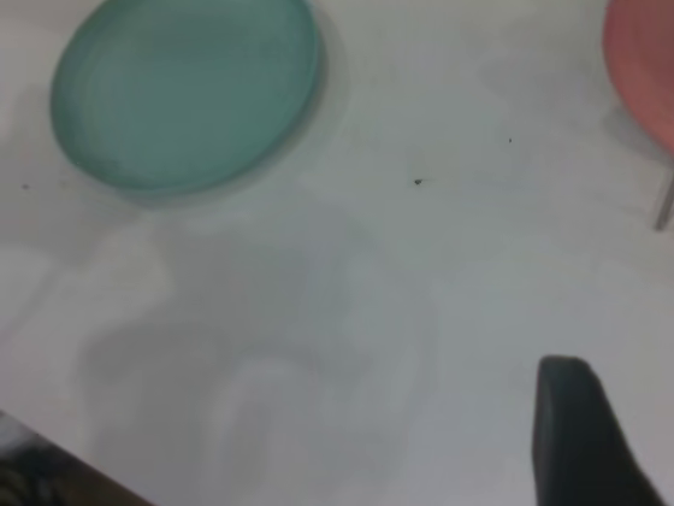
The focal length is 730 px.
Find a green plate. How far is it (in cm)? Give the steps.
Pixel: (187, 71)
Endpoints: (68, 157), (304, 0)
Apparent size = sqrt((304 - 68)^2 + (157 - 0)^2) = 283 px
Actual size: about 20.2 cm
Depth = focal length * actual size / apparent size = 730 * 20.2 / 283 = 52.1 cm
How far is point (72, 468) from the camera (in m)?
0.441
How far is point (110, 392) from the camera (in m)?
0.453
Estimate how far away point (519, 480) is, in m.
0.383
